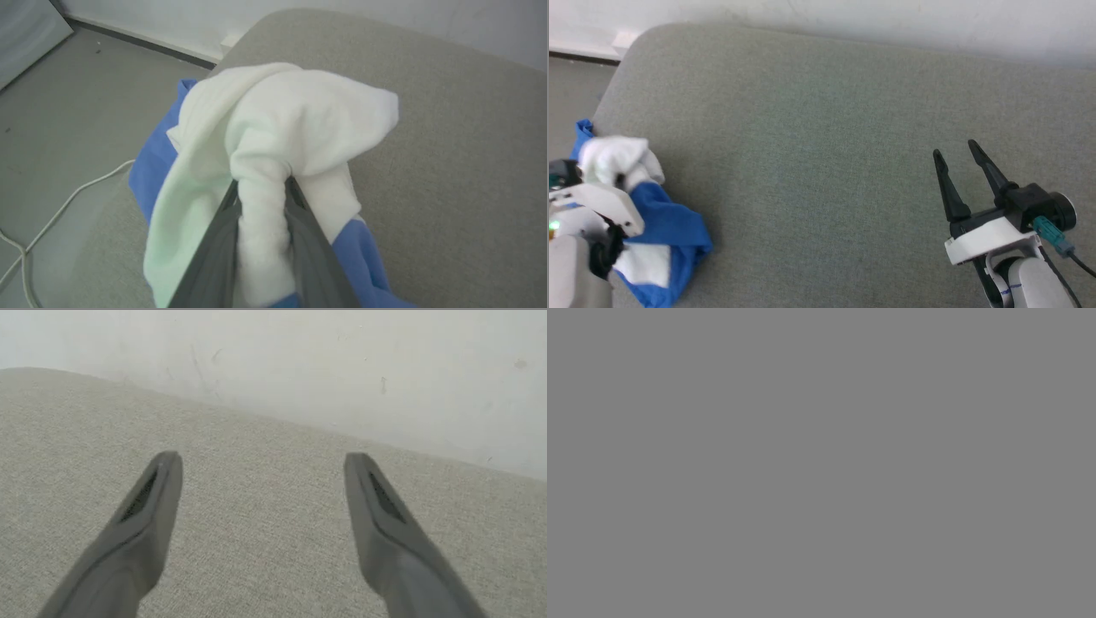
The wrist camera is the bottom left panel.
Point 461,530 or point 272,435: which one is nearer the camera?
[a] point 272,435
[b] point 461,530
[b] point 461,530
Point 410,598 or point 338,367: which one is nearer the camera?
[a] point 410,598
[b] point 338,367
[a] point 410,598
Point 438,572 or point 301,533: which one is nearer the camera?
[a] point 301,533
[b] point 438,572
[b] point 438,572
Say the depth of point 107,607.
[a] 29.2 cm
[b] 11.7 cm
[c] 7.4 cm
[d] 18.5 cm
[c] 7.4 cm
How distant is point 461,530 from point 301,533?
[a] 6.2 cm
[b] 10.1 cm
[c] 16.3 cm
[b] 10.1 cm
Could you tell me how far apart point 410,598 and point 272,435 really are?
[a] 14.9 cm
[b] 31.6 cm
[b] 31.6 cm
